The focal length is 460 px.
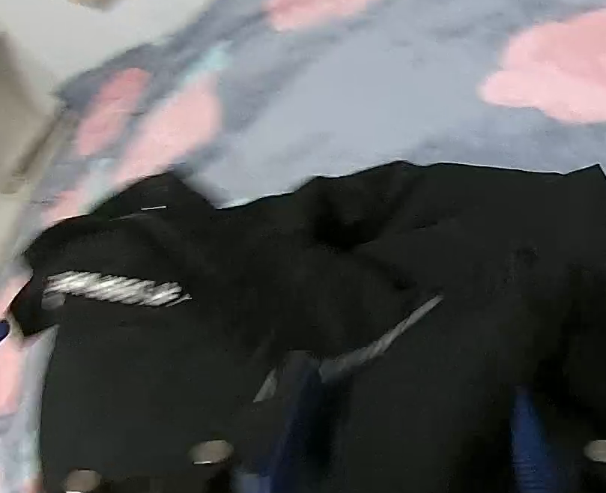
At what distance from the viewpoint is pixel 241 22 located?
0.67m

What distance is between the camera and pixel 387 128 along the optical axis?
0.35 m

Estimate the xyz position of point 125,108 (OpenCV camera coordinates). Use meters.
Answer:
(-0.385, -0.281, 0.890)

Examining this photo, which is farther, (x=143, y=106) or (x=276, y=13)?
(x=143, y=106)

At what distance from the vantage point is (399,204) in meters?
0.26

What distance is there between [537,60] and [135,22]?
887 millimetres

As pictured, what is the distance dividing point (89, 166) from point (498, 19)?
0.78 m

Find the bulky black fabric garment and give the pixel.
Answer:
[338, 287]

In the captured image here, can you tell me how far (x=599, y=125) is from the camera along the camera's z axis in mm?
230

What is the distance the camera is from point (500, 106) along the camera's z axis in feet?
0.95

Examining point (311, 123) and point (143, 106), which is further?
point (143, 106)

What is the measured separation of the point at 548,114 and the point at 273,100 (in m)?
0.31

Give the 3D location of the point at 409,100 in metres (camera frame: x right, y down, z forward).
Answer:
(0.083, -0.119, 0.353)

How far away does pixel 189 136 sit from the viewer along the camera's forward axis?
22.44 inches

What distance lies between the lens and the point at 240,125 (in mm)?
507

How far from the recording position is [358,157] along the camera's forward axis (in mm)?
350

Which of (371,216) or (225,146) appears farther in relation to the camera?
(225,146)

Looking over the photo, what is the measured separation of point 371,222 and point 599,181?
0.429 feet
